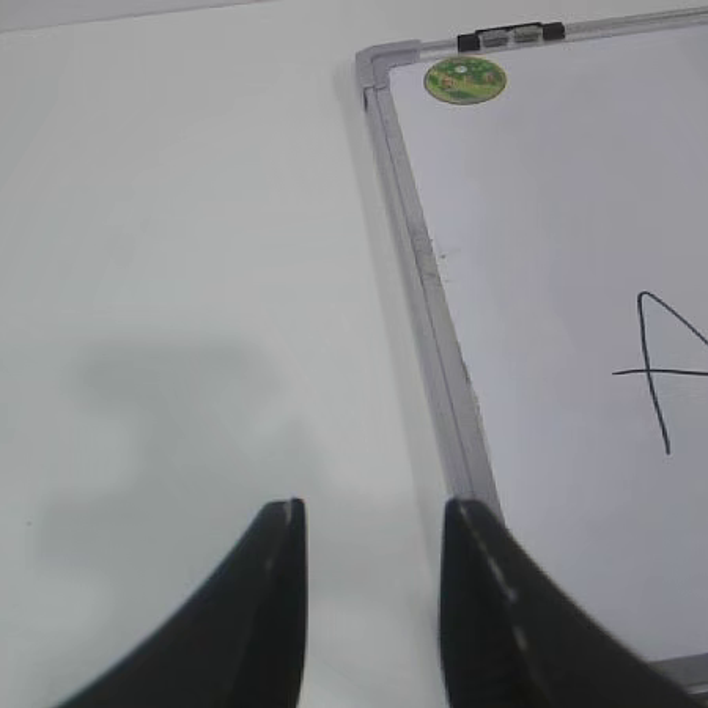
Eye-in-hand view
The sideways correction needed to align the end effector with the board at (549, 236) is 9.1 centimetres right.
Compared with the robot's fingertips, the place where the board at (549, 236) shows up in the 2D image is higher.
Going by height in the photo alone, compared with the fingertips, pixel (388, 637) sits lower.
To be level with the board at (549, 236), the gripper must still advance 29.2 centimetres.
